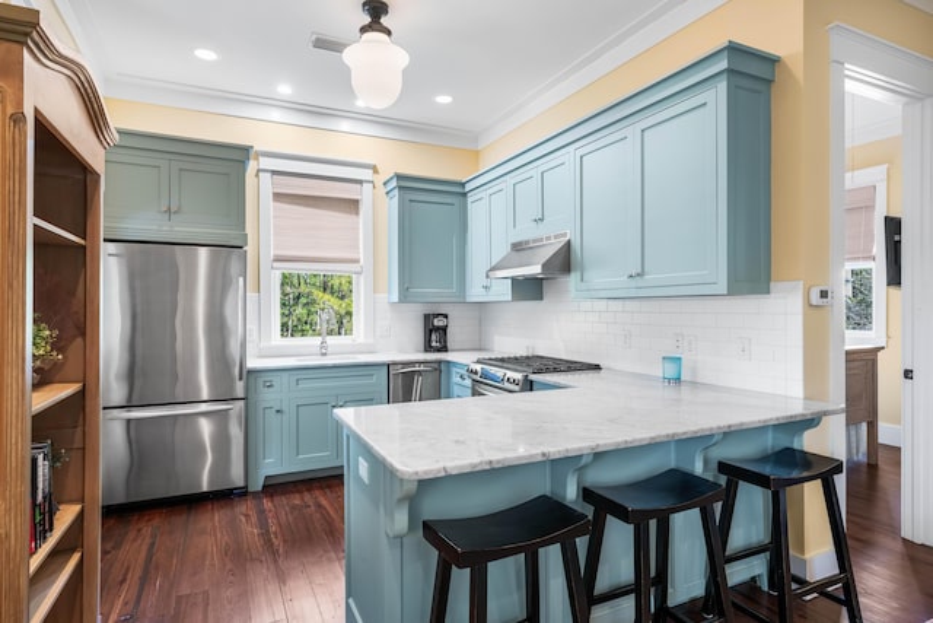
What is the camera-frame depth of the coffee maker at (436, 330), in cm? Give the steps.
Edges: (435, 313), (435, 352)
Real span across the line of sight ≈ 37.3 cm
Apparent span = 352 - 313 = 39 px
Focal length ≈ 520 px
Depth = focal length × real span / apparent span = 520 × 37.3 / 39 = 497.3 cm
